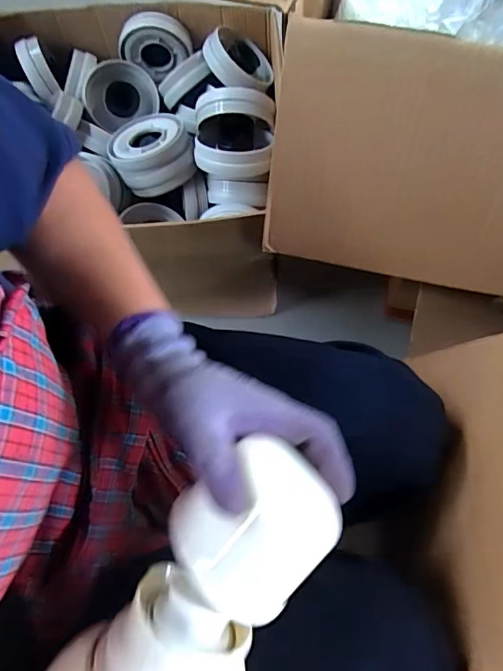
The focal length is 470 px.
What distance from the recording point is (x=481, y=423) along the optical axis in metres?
0.43

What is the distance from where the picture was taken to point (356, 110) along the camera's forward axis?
0.37 meters

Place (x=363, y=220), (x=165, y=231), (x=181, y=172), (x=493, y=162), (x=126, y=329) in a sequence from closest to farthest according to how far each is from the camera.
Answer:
(x=126, y=329) → (x=493, y=162) → (x=363, y=220) → (x=165, y=231) → (x=181, y=172)

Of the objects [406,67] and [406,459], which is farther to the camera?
[406,459]

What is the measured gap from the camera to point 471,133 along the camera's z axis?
35.5 cm

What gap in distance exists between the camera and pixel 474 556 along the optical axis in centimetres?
40.5

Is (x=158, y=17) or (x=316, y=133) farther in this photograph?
(x=158, y=17)

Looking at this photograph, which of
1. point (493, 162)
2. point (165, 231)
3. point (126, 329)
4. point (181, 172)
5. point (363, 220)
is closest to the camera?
point (126, 329)

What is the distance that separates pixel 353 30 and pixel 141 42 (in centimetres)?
52.5

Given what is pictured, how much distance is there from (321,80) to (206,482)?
0.994 ft

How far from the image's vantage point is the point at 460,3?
1.120 feet

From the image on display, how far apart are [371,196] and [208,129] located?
1.257 feet

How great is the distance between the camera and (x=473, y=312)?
59.4 cm

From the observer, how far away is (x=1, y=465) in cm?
24.3

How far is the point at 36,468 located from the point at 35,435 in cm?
1.8

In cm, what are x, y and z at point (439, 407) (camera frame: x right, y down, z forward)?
(17.2, 6.5, 43.3)

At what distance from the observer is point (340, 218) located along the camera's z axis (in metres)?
0.44

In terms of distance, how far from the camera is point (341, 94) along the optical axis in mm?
361

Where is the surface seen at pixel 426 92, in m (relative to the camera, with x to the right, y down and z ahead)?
(0.134, -0.186, 0.341)

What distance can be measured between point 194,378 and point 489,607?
0.964 ft

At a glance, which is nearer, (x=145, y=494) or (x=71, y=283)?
(x=71, y=283)

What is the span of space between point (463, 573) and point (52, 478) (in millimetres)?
339

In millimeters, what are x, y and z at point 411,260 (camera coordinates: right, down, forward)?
(151, -71, 435)
